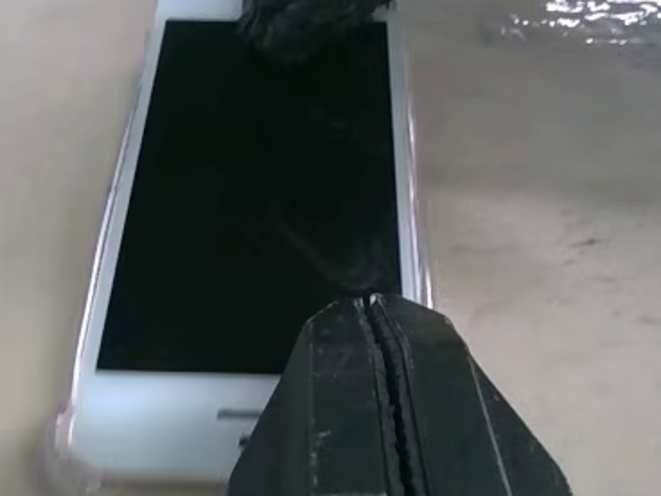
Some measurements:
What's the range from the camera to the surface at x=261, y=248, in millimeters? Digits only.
129
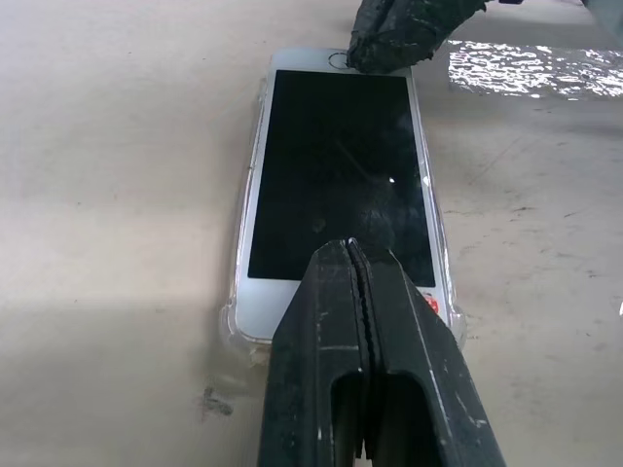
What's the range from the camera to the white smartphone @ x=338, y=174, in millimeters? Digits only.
124
